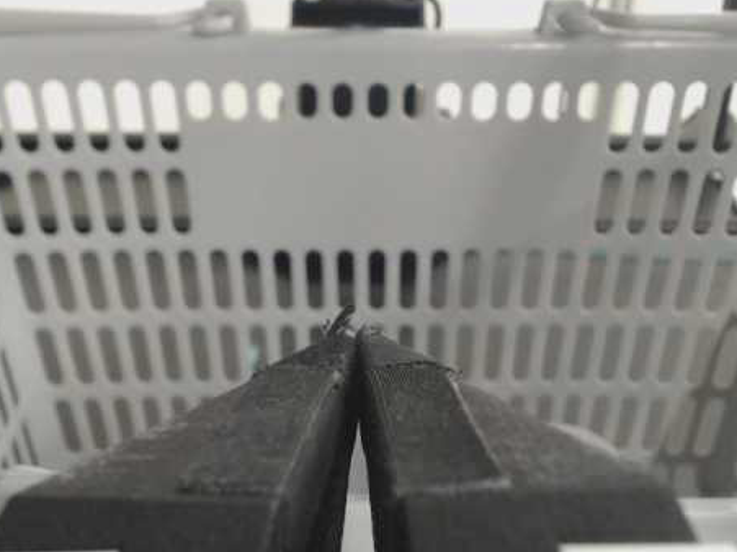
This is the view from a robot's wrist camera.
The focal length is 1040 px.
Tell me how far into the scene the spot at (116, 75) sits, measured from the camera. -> The spot at (116, 75) sits about 45.5cm away.
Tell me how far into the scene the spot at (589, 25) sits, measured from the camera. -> The spot at (589, 25) sits about 45.1cm away.
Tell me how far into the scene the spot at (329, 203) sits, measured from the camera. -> The spot at (329, 203) sits about 51.1cm away.
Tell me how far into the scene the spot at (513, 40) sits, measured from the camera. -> The spot at (513, 40) sits about 44.8cm away.
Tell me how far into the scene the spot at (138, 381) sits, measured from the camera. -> The spot at (138, 381) sits about 55.3cm away.
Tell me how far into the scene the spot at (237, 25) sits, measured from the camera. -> The spot at (237, 25) sits about 45.5cm away.
